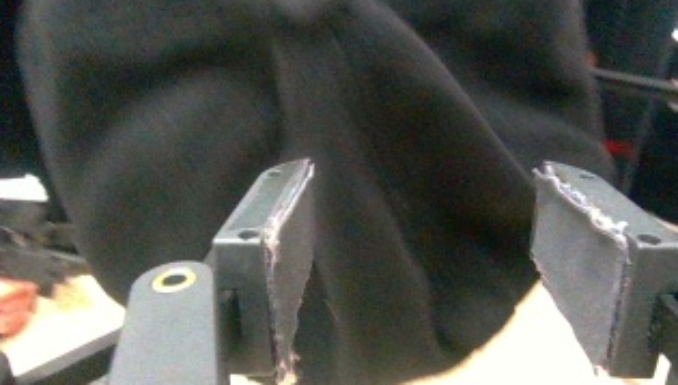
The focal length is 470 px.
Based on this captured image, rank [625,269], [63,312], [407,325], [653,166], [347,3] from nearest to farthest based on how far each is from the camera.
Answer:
1. [625,269]
2. [347,3]
3. [407,325]
4. [63,312]
5. [653,166]

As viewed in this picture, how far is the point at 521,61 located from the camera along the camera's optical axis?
17.3cm

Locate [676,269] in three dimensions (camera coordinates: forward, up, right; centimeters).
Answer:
(6.8, -1.2, 5.2)

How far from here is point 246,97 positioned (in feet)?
0.517

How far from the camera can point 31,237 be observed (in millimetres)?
492

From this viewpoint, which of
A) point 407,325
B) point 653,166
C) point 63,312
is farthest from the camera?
point 653,166

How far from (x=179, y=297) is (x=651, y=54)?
1915mm

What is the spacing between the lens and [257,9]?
0.142 metres

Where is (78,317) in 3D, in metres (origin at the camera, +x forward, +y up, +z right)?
(0.509, -0.128, -0.267)

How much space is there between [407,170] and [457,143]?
0.020 meters

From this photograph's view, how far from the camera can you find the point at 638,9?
60.62 inches

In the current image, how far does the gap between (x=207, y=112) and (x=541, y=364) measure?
0.496 m

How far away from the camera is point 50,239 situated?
1.674 ft

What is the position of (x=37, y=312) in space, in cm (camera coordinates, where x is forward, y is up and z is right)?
(51.4, -12.4, -31.0)

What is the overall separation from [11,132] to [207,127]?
1.014 meters

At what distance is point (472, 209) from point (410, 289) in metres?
0.037

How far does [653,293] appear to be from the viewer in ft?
0.230

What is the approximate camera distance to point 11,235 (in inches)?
18.51

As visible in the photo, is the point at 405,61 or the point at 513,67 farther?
the point at 513,67

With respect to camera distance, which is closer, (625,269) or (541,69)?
(625,269)

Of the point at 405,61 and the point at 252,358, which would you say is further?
the point at 405,61

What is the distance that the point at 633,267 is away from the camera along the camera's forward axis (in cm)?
6.9

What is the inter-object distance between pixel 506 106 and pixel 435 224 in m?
0.055
